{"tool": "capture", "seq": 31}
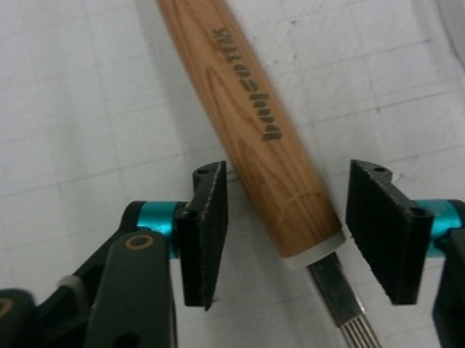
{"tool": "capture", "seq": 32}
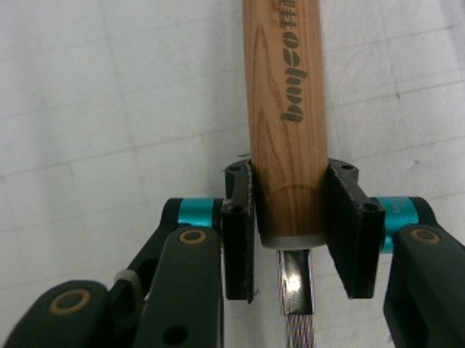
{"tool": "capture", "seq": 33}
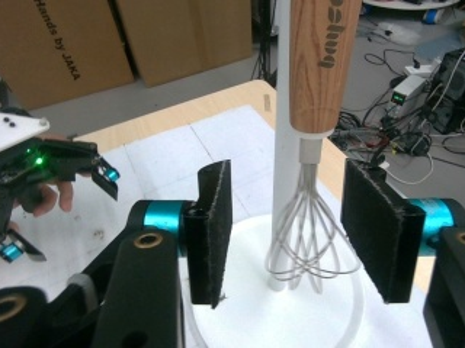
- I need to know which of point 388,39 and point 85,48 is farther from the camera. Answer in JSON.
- {"answer": "point 388,39"}
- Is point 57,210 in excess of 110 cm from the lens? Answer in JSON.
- {"answer": false}
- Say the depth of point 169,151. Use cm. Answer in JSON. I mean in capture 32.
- {"answer_cm": 11.3}
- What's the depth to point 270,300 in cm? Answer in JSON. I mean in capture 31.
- {"answer_cm": 11.0}
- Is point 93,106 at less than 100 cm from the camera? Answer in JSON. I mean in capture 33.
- {"answer": false}
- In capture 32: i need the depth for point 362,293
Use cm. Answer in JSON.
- {"answer_cm": 6.9}
